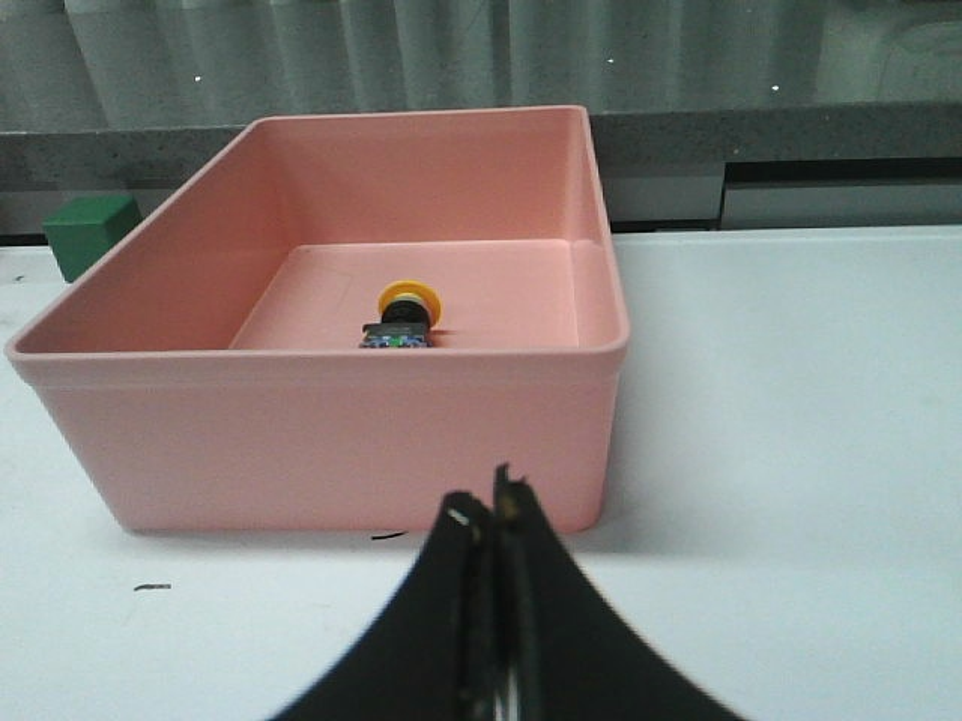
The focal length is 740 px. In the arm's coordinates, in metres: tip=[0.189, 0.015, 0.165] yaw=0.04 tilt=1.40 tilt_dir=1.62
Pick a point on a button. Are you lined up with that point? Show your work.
Button: at (403, 314)
Going straight down, the gripper lands: below the picture
Error right in the picture ≈ -0.055 m
Error up in the picture ≈ 0.294 m
Picture right, in the arm's axes = (cos(yaw), sin(yaw)) = (cos(0.04), sin(0.04)) = (0.999, 0.040)
Picture up, in the arm's axes = (-sin(yaw), cos(yaw)) = (-0.040, 0.999)
Move = error right × picture right + error up × picture up = -0.055 × (0.999, 0.040) + 0.294 × (-0.040, 0.999) = (-0.067, 0.292) m
Target = tip + move = (0.189, 0.015) + (-0.067, 0.292) = (0.122, 0.307) m
Distance to move = √((-0.067)² + 0.292²) = 0.300 m
Lined up (within 0.02 m)? 0.300 ≥ 0.02, so no
